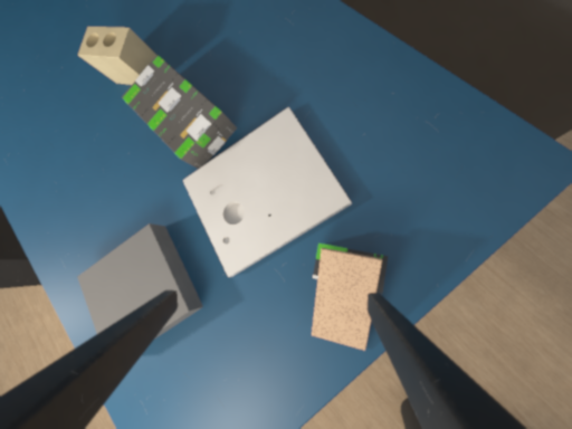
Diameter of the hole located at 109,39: 24 millimetres
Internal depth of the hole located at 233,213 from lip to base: 9 millimetres
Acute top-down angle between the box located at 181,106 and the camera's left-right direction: 44 deg
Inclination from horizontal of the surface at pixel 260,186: 0 deg
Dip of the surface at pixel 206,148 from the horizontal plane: 90 deg
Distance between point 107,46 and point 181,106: 167 millimetres
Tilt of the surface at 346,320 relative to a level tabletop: 24 deg
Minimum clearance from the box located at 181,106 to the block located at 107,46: 23 millimetres
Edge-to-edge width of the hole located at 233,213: 31 millimetres
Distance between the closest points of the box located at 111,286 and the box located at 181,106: 98 millimetres
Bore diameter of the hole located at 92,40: 24 millimetres
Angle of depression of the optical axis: 73 deg
